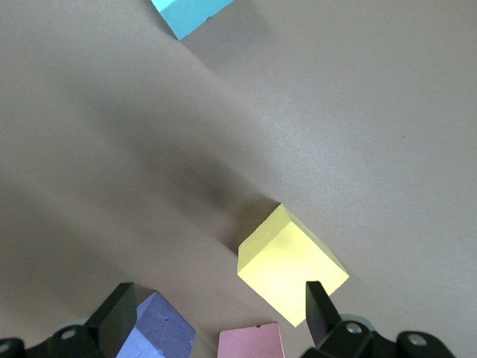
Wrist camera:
Input: In the direction the gripper is pointing, how far off is the light blue block at (184, 15)?
(1) 75mm
(2) 52mm
Output: (1)
Input: Test item: indicate whether the pink block at (257, 341) is located left or right of the gripper.
(1) right
(2) left
Output: (1)
Input: Work out how far left or right the light blue block at (184, 15) is from the claw.
(1) 31mm to the right
(2) 31mm to the left
Output: (2)
Input: Tell me whether the jaws would still fall short of the yellow block at (282, 256) once pushed 20mm along their axis.
(1) No
(2) Yes
Output: (2)
Input: How far away from the fingertips is the purple block at (161, 333)?
(1) 195mm
(2) 126mm
(3) 301mm
(4) 466mm
Output: (2)
Input: Give the along-axis distance from the fingertip plane to the pink block at (257, 341).
(1) 28mm
(2) 49mm
(3) 87mm
(4) 16mm
Output: (3)
Input: Is the yellow block at (282, 256) within 24mm of the gripper's line of approach?
(1) No
(2) Yes
Output: (1)
